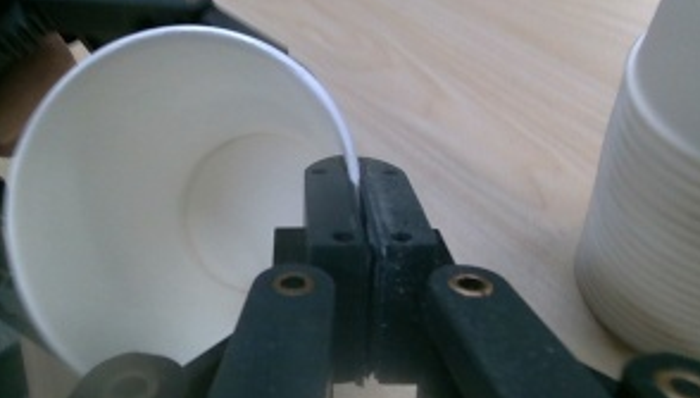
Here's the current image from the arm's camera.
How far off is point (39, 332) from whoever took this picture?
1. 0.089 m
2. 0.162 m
1
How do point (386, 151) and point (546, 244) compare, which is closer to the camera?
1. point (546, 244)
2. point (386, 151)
1
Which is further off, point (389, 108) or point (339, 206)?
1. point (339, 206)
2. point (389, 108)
2
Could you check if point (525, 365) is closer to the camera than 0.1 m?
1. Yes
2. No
1
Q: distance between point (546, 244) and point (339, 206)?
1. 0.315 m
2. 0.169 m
2
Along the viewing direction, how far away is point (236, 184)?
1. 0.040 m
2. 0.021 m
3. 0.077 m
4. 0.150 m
4
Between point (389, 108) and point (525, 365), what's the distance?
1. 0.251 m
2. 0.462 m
1
